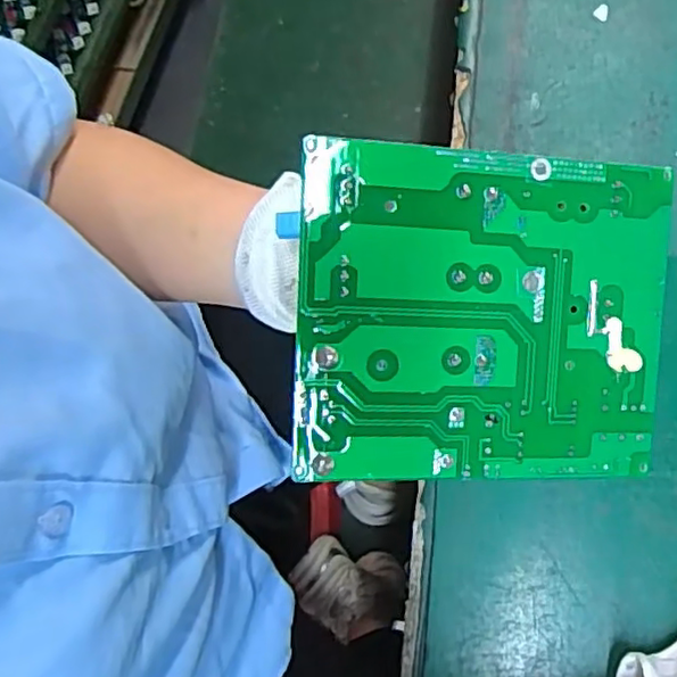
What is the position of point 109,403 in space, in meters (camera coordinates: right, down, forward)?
(-0.091, 0.026, 0.315)

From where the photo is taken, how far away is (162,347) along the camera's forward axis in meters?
0.360

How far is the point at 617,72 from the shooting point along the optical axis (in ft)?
1.632

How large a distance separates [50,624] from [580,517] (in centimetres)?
28.3

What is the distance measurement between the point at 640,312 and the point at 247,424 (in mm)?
334

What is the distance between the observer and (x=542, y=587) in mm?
402

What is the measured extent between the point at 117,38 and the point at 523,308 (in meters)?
1.265

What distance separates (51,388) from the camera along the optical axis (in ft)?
0.971

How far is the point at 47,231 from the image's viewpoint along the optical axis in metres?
0.328

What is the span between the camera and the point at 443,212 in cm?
24.5

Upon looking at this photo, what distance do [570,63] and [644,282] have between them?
0.324m

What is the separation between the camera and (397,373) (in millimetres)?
253

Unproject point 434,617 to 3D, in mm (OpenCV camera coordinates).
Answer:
(61, 165, 411)

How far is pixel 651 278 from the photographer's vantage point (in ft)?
0.819

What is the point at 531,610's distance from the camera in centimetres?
40.0

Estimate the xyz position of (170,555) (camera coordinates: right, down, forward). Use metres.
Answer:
(-0.079, 0.108, 0.374)

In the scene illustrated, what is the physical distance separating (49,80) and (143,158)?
56 mm

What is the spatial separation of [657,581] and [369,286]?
284 mm
